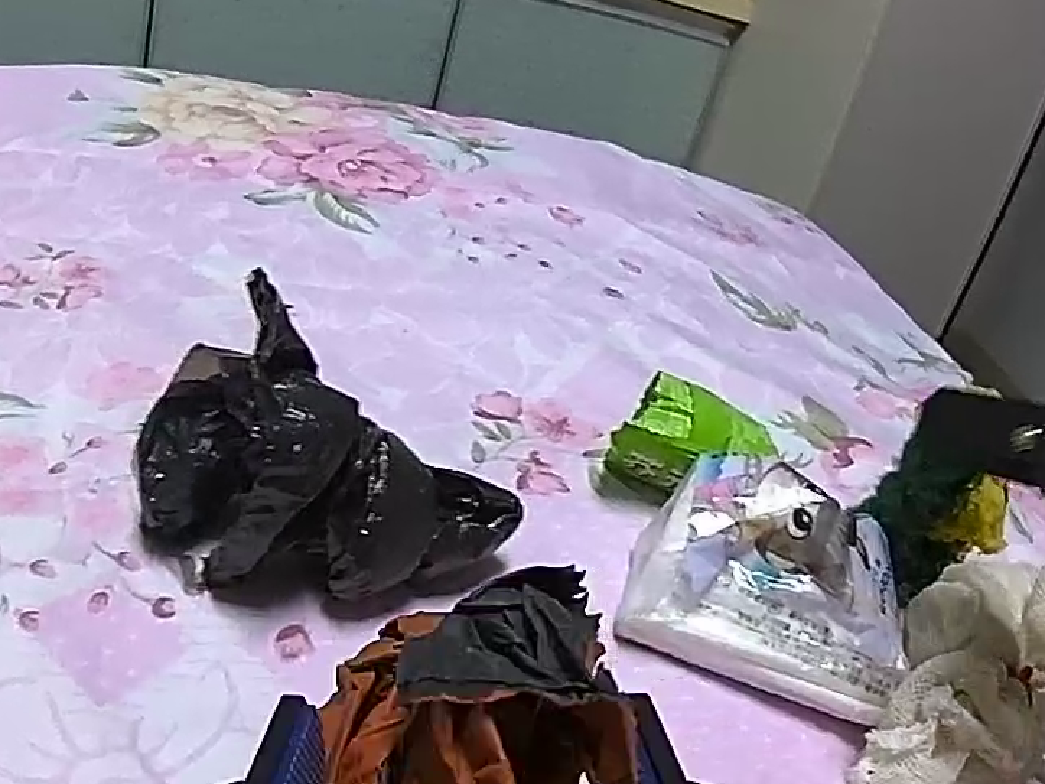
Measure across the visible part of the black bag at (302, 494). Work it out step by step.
Actual span ~ 5.0 cm
Endpoints: (214, 594), (370, 419)
Span in pixels = sqrt((370 - 214)**2 + (594 - 419)**2) = 234 px
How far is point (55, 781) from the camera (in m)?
0.142
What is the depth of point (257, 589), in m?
0.191
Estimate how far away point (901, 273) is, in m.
1.021
